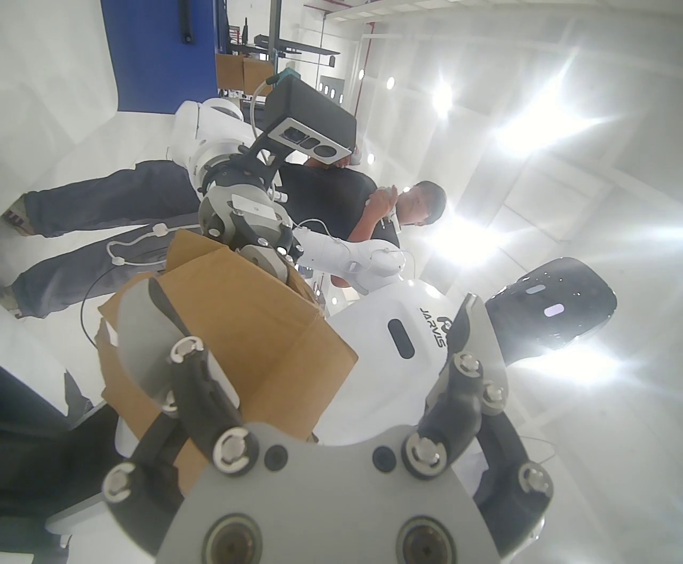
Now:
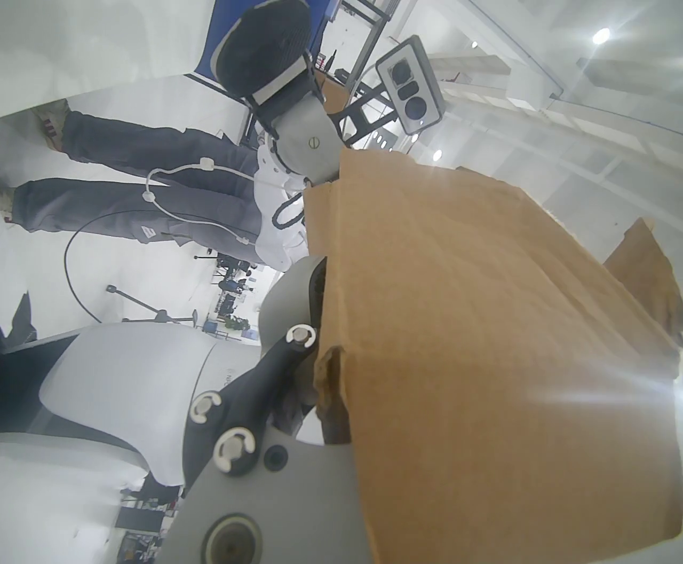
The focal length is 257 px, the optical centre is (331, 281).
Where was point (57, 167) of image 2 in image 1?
[39, 250]
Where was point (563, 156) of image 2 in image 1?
[516, 36]
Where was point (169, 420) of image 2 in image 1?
hidden
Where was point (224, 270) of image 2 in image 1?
hidden
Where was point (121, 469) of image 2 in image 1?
hidden
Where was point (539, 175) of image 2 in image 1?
[500, 64]
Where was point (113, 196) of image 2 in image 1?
[100, 256]
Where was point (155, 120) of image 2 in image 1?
[104, 168]
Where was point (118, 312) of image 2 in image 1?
hidden
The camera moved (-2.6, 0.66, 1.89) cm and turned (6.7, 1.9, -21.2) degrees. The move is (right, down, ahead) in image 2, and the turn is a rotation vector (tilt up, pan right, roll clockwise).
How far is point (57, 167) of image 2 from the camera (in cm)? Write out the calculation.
Match in image 1: (39, 250)
Lens distortion: too large to triangulate
Depth: about 90.0 cm
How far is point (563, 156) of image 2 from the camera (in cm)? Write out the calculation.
Match in image 1: (516, 36)
Lens distortion: too large to triangulate
Depth: about 413.7 cm
